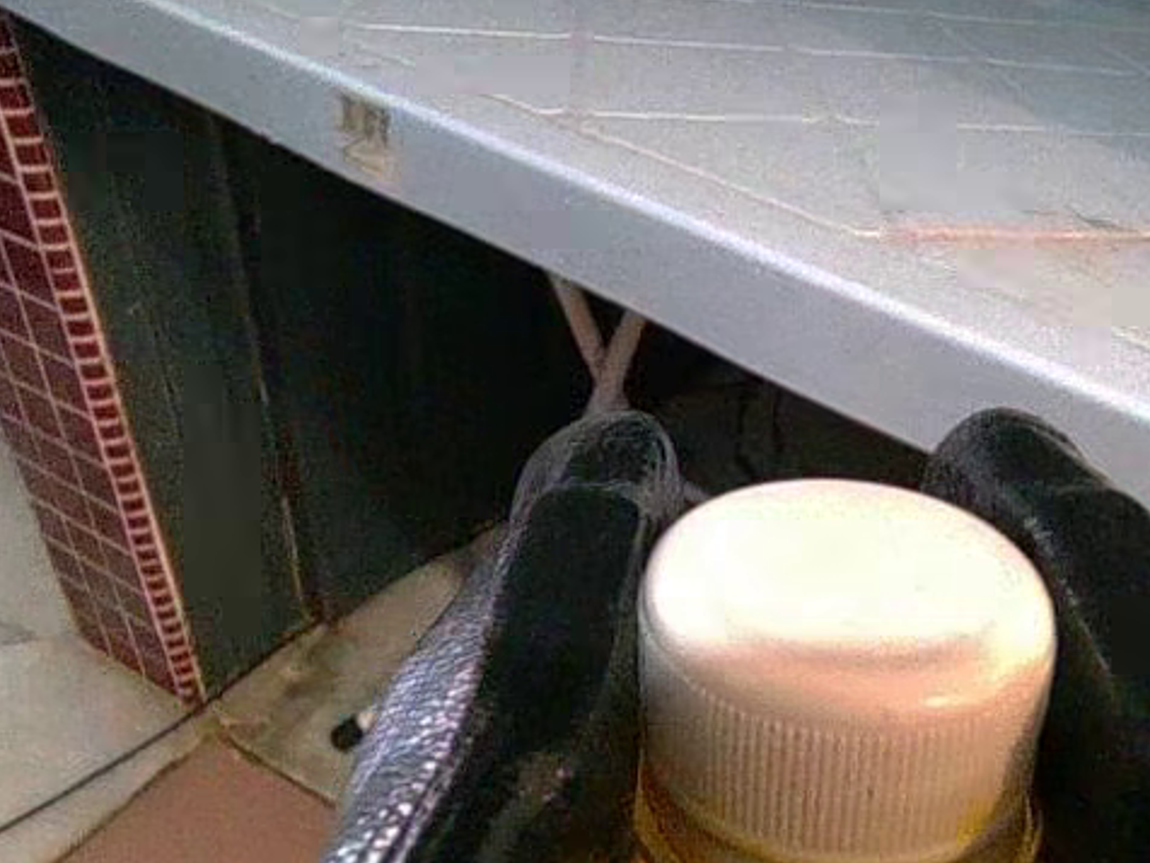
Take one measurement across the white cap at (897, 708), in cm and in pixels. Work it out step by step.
Actual size ≈ 2.6 cm
Edge pixels: (643, 708), (1042, 708)
Apparent size = 1042 − 643 = 399 px
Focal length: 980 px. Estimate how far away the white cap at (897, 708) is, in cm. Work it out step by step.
Depth = focal length × actual size ÷ apparent size = 980 × 2.6 ÷ 399 = 6.4 cm
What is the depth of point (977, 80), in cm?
50.2
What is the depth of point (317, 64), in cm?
39.3
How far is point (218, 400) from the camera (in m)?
0.825
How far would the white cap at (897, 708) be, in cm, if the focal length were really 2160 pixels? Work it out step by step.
Depth = focal length × actual size ÷ apparent size = 2160 × 2.6 ÷ 399 = 14.1 cm
